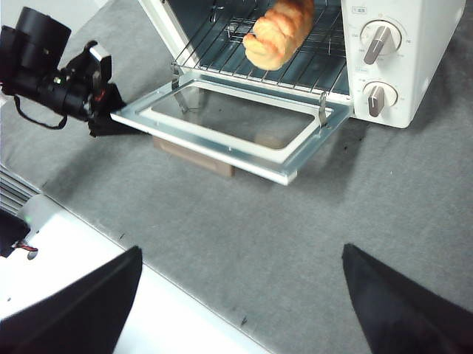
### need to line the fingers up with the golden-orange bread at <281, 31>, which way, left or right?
Right.

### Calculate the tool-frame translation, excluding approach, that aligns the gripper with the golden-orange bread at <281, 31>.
Right by 4.4 centimetres; up by 8.8 centimetres.

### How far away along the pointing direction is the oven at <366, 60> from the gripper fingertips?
22.8 centimetres.

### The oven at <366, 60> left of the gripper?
No.

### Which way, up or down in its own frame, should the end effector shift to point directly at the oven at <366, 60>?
Up.

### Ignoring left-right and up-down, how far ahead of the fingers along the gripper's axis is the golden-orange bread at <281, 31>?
30.8 centimetres.

